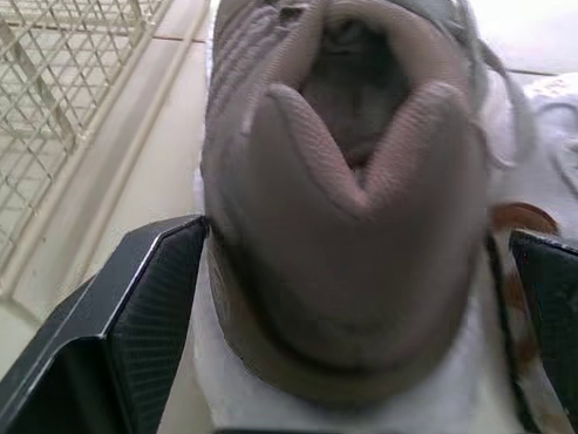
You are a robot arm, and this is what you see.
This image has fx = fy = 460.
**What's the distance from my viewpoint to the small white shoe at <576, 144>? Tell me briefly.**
Roughly 16.5 centimetres.

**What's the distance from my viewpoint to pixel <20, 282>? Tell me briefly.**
Roughly 17.2 centimetres.

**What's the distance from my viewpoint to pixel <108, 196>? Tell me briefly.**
Roughly 19.4 centimetres.

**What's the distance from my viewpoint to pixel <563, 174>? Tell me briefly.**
Roughly 15.9 centimetres.

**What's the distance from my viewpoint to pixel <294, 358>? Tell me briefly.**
Roughly 8.5 centimetres.

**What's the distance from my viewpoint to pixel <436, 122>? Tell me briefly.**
Roughly 6.9 centimetres.

